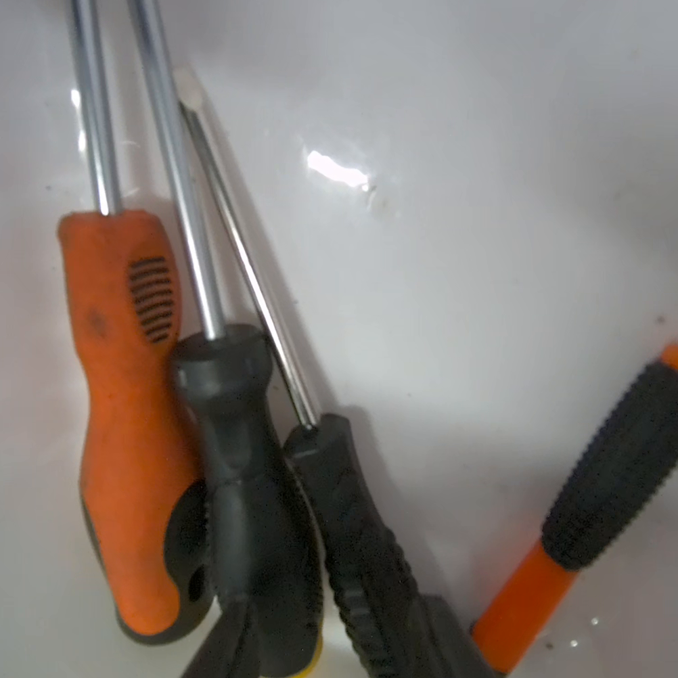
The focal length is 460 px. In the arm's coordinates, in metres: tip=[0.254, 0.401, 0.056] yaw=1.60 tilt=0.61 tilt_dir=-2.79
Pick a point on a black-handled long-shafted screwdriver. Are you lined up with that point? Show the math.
Black-handled long-shafted screwdriver: pixel (372, 581)
Where the gripper would land if it went straight down: (344, 609)
Offset right in the image ≈ 0.007 m
Offset up in the image ≈ 0.007 m
Image right, in the arm's axes = (cos(yaw), sin(yaw)) = (cos(1.60), sin(1.60)) = (-0.029, 1.000)
Image up, in the arm's axes = (-sin(yaw), cos(yaw)) = (-1.000, -0.029)
Move = offset right * image right + offset up * image up = 0.007 * (-0.029, 1.000) + 0.007 * (-1.000, -0.029) = (-0.007, 0.007) m
Target = tip + move = (0.254, 0.401) + (-0.007, 0.007) = (0.247, 0.408) m
Length of the move = sqrt((-0.007)^2 + 0.007^2) = 0.010 m
Lined up (within 0.02 m)? 0.010 < 0.02, so yes
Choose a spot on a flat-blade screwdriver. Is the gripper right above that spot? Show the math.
Flat-blade screwdriver: pixel (661, 415)
Where the gripper would land if it went straight down: (344, 609)
Offset right in the image ≈ 0.061 m
Offset up in the image ≈ 0.042 m
Image right, in the arm's axes = (cos(yaw), sin(yaw)) = (cos(1.60), sin(1.60)) = (-0.029, 1.000)
Image up, in the arm's axes = (-sin(yaw), cos(yaw)) = (-1.000, -0.029)
Move = offset right * image right + offset up * image up = 0.061 * (-0.029, 1.000) + 0.042 * (-1.000, -0.029) = (-0.044, 0.060) m
Target = tip + move = (0.254, 0.401) + (-0.044, 0.060) = (0.210, 0.461) m
Length of the move = sqrt((-0.044)^2 + 0.060^2) = 0.074 m
Lined up (within 0.02 m)? 0.074 >= 0.02, so no
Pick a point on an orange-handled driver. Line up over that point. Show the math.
Orange-handled driver: pixel (143, 488)
Where the gripper would land if it went straight down: (344, 609)
Offset right in the image ≈ -0.041 m
Offset up in the image ≈ 0.026 m
Image right, in the arm's axes = (cos(yaw), sin(yaw)) = (cos(1.60), sin(1.60)) = (-0.029, 1.000)
Image up, in the arm's axes = (-sin(yaw), cos(yaw)) = (-1.000, -0.029)
Move = offset right * image right + offset up * image up = -0.041 * (-0.029, 1.000) + 0.026 * (-1.000, -0.029) = (-0.025, -0.042) m
Target = tip + move = (0.254, 0.401) + (-0.025, -0.042) = (0.229, 0.359) m
Length of the move = sqrt((-0.025)^2 + (-0.042)^2) = 0.049 m
Already lined up (within 0.02 m)? 0.049 >= 0.02, so no
